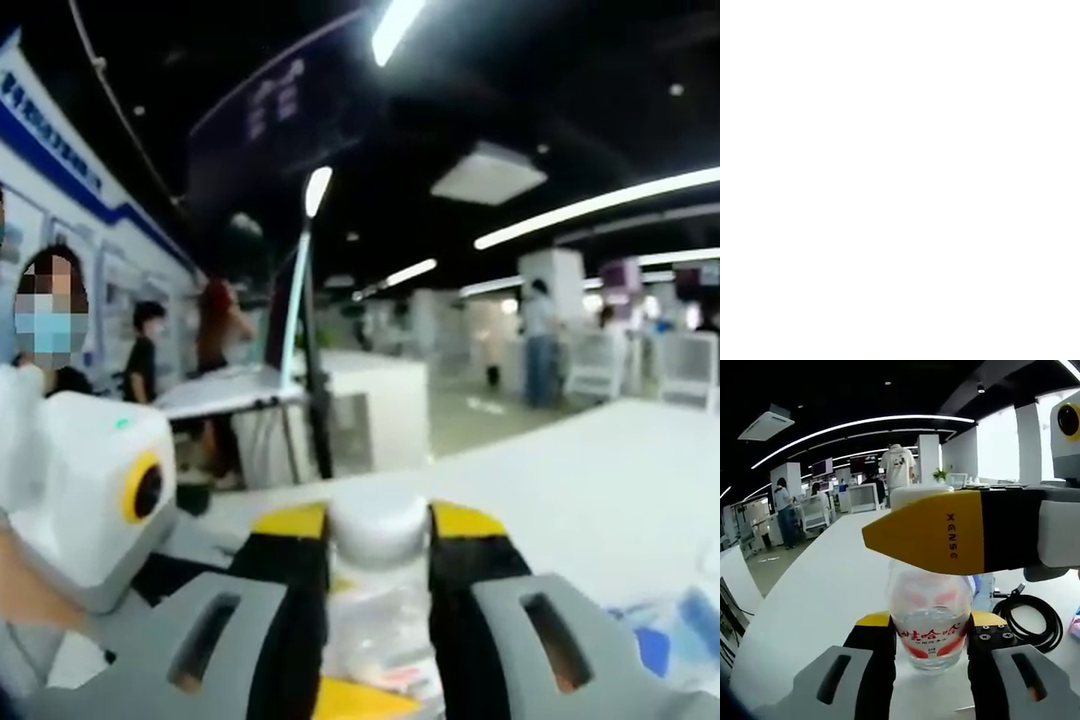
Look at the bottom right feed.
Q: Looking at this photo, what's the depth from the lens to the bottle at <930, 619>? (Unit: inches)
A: 3.1
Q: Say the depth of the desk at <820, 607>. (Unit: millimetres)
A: 243
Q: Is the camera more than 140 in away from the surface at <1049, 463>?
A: no
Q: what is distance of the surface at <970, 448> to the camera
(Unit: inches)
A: 152.3
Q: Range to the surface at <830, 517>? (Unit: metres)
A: 2.682
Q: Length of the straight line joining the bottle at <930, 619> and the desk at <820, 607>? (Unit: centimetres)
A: 24.4
